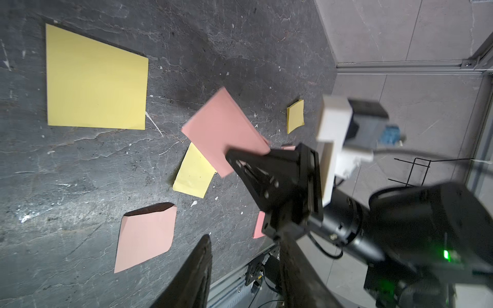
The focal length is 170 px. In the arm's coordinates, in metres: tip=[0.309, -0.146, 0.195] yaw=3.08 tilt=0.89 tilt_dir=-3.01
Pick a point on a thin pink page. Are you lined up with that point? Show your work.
Thin pink page: pixel (219, 130)
Going straight down, the gripper lands at: (128, 160)
Gap right in the image ≈ 0.068 m
Gap up in the image ≈ 0.035 m
Image right, in the arm's axes = (cos(yaw), sin(yaw)) = (cos(3.08), sin(3.08)) = (-0.998, 0.062)
Image up, in the arm's axes = (-sin(yaw), cos(yaw)) = (-0.062, -0.998)
Move = gap right × image right + gap up × image up = 0.068 × (-0.998, 0.062) + 0.035 × (-0.062, -0.998) = (-0.070, -0.031) m
New position = tip + move = (0.309, -0.146) + (-0.070, -0.031) = (0.239, -0.177) m
Distance to move = √((-0.070)² + (-0.031)²) = 0.077 m
Lined up (within 0.02 m)? 0.077 ≥ 0.02, so no
